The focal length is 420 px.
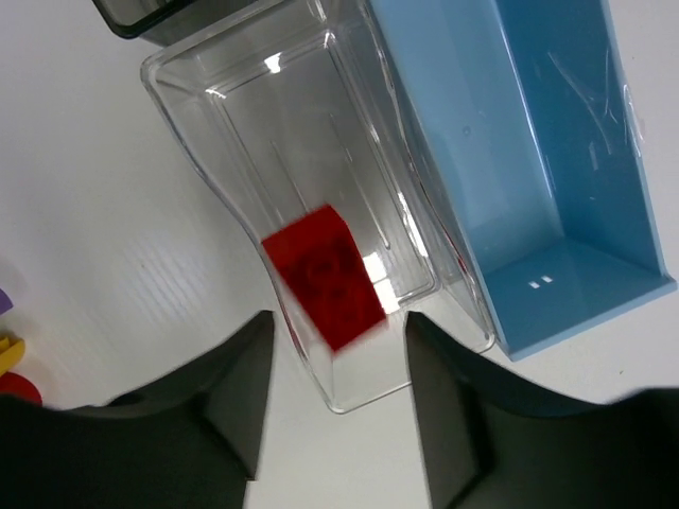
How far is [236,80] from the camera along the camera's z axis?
20.0cm

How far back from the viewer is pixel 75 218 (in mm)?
213

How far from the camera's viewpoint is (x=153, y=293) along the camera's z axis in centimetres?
22.8

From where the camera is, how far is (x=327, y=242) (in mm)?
139

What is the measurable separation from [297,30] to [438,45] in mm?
68

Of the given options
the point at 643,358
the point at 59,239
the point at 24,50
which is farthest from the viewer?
the point at 643,358

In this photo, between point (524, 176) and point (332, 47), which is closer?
point (332, 47)

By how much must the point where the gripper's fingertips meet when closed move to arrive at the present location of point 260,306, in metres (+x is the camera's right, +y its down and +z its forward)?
(-0.046, 0.005, 0.087)

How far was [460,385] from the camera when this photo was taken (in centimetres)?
8.2

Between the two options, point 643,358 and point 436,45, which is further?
point 643,358

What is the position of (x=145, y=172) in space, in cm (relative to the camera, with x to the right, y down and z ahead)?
(-10.2, -4.4, 20.9)

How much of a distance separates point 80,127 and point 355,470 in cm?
25.6

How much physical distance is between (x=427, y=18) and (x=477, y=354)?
0.552ft

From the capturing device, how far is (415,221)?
0.745 feet

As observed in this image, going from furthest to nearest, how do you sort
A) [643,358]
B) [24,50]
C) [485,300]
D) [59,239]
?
[643,358] → [59,239] → [24,50] → [485,300]

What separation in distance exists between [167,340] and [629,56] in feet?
0.955

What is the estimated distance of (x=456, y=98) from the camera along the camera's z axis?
209 millimetres

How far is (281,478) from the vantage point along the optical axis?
272 mm

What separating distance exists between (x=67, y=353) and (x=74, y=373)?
0.013 metres

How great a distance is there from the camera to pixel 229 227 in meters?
0.221

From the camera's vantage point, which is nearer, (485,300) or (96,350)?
(485,300)

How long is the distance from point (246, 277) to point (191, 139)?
0.077 meters

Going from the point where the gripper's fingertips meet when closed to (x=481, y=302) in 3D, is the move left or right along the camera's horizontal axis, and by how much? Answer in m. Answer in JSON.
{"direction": "right", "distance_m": 0.059}

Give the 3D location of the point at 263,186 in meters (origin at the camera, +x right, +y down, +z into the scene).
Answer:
(-0.043, -0.038, 0.216)

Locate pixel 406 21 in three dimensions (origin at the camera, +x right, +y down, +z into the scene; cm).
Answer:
(2.8, -11.3, 19.7)

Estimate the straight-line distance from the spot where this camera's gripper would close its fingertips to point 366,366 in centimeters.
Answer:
11.3

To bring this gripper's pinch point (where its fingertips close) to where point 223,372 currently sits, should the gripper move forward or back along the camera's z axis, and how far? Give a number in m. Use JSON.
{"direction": "back", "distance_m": 0.060}
